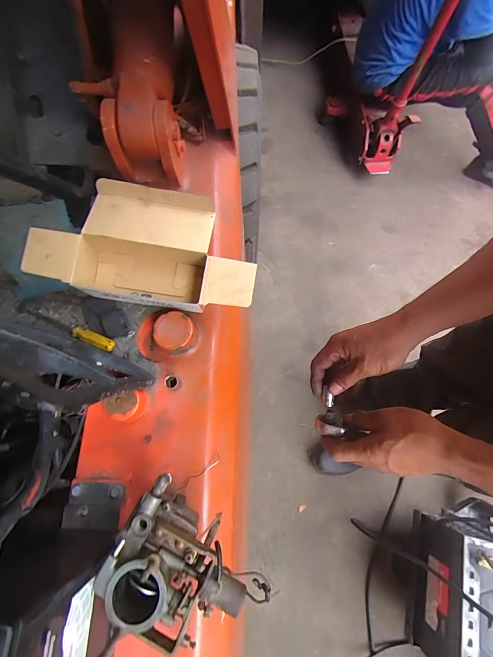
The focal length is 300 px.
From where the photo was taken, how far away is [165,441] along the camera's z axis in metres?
0.411

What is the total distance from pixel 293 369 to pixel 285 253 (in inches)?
19.83

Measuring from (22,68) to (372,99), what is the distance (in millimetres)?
1277

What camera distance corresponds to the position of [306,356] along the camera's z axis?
1083 millimetres

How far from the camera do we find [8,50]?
0.432 metres

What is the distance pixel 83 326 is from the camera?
1.488 feet

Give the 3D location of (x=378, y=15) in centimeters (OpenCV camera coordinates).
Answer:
(45.0, -106.4, 100.5)

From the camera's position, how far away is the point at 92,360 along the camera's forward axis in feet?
1.302

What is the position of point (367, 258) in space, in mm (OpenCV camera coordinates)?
(505, -293, 1234)

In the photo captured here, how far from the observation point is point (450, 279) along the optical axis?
338mm

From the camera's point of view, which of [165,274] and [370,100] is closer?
[165,274]

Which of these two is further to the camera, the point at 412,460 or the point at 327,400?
the point at 327,400

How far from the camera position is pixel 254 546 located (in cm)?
93.0

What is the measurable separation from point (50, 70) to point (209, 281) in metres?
0.468

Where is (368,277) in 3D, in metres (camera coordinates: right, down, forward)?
(0.497, -0.206, 1.205)

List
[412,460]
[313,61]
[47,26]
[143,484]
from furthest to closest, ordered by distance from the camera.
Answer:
1. [313,61]
2. [47,26]
3. [143,484]
4. [412,460]

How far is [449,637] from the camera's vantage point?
65.5 cm

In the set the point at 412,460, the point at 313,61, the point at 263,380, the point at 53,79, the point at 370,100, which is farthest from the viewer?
the point at 313,61

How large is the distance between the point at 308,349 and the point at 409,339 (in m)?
0.760

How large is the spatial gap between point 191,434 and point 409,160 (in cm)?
163.3

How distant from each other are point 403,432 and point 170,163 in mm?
469

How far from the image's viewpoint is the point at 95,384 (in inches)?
11.50
